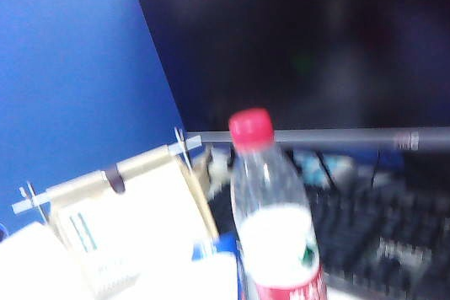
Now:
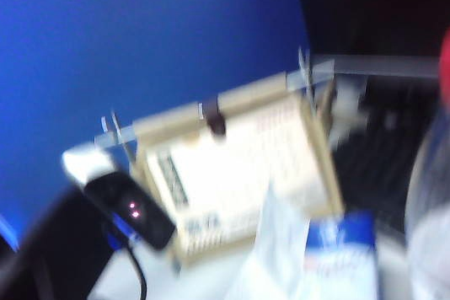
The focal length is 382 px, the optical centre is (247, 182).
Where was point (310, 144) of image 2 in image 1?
[190, 193]
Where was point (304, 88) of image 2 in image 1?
[182, 153]
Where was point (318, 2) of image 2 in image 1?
[185, 97]
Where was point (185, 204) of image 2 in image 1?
[95, 250]
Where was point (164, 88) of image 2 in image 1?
[65, 163]
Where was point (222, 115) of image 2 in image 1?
[121, 177]
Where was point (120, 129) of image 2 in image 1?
[36, 196]
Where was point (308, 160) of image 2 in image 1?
[189, 204]
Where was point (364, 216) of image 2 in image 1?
[229, 236]
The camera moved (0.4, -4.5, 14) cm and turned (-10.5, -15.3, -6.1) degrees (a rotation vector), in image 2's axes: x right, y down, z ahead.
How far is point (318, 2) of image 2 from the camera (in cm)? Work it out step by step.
In image 1: (185, 97)
Lens distortion: small
With the camera's turn undone = (185, 97) rotated by (10.5, 15.3, 6.1) degrees = (301, 19)
Disparity in x = 301 - 318 = -17 px
Pixels from centre = 301 - 247 = 54 px
Depth = (focal length * move right - pixels from centre * move ahead) / disparity = (382 * 0.4 - 54 * 14) / (-17) = (152.8 - 756) / (-17) = -603.2 / (-17) = 35.5 cm
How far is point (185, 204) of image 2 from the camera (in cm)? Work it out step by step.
In image 1: (95, 250)
Lens distortion: small
With the camera's turn undone = (95, 250) rotated by (10.5, 15.3, 6.1) degrees = (203, 167)
Disparity in y = 167 - 204 = -37 px
Pixels from centre = 167 - 182 = -15 px
Depth = (focal length * move down - pixels from centre * move ahead) / disparity = (382 * (-4.5) - (-15) * 14) / (-37) = (-1719 - (-210)) / (-37) = -1509 / (-37) = 40.8 cm
